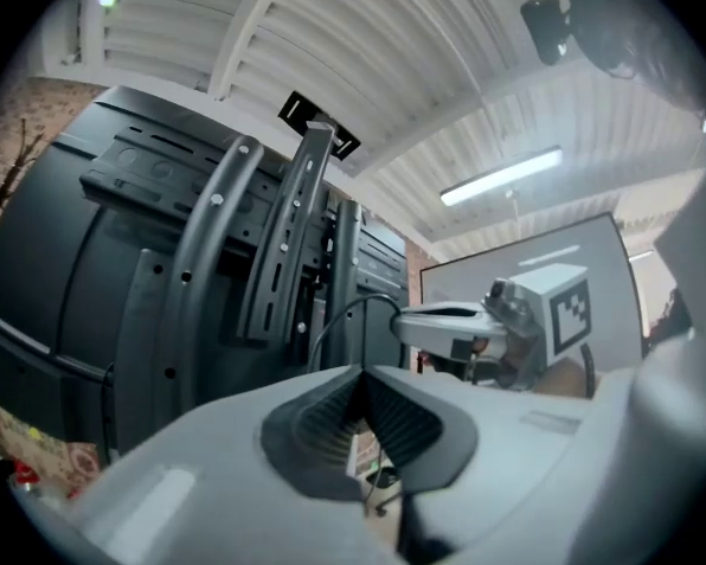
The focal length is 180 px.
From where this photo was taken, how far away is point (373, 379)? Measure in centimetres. 9.4 centimetres
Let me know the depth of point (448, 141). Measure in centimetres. 135.5 centimetres
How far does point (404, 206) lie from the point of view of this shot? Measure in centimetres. 232.4 centimetres
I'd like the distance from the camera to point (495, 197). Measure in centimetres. 182.7 centimetres
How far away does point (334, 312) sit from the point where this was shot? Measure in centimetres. 27.1 centimetres
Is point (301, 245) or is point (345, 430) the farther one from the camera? Point (301, 245)
